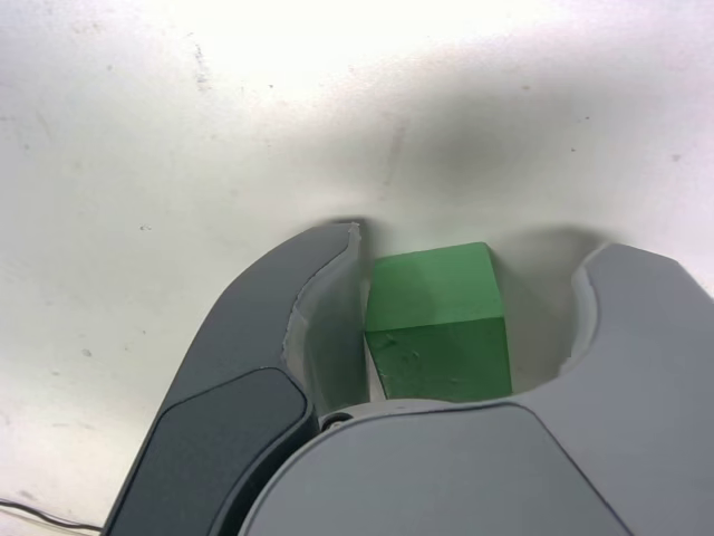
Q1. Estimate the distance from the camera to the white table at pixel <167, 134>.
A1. 5.4 inches

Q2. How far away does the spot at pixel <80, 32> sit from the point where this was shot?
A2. 4.8 inches

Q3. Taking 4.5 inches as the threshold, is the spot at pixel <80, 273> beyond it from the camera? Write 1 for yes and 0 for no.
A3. 1

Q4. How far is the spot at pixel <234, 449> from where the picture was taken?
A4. 2.5 inches

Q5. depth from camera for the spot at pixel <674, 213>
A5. 5.2 inches

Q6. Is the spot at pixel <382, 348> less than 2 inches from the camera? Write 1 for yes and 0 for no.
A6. 0

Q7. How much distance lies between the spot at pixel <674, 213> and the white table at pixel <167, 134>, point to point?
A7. 6.2 inches

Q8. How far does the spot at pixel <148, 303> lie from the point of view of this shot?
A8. 7.0 inches

